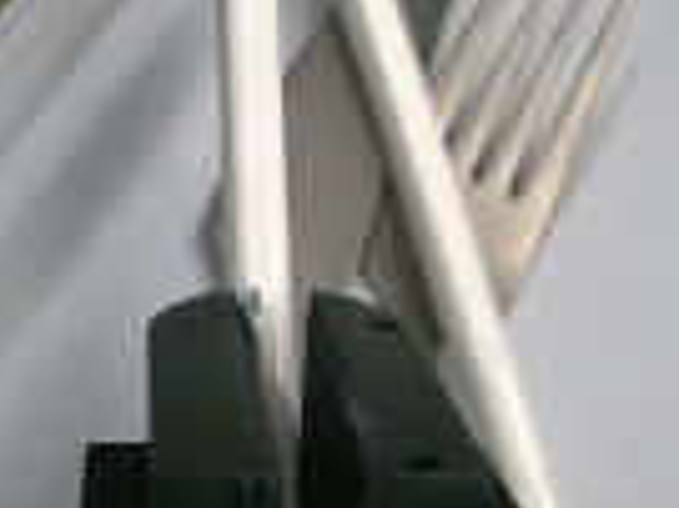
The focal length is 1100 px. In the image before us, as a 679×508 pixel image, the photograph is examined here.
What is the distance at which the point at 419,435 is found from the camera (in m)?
0.08

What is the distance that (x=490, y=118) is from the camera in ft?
0.58

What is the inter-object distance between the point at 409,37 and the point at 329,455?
0.10 meters

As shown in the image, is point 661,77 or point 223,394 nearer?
point 223,394

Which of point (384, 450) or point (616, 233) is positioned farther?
point (616, 233)

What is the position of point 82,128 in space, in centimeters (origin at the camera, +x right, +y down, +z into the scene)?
(-3.7, -1.8, 15.4)

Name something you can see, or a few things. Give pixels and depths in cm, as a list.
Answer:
- fork (545, 67): 18.3 cm
- knife (329, 143): 16.2 cm

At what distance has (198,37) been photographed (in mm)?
168

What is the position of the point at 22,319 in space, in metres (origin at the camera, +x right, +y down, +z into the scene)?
(-0.041, 0.008, 0.137)

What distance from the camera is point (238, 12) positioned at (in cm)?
11.8

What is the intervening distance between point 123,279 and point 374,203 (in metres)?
0.04

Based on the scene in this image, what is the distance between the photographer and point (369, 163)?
6.39 inches

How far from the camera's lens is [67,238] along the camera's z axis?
0.14m

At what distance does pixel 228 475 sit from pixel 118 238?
2.99 inches

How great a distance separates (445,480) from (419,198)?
0.275 ft

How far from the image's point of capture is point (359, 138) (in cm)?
16.4

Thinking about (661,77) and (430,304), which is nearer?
(430,304)

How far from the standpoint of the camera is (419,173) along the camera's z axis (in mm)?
159
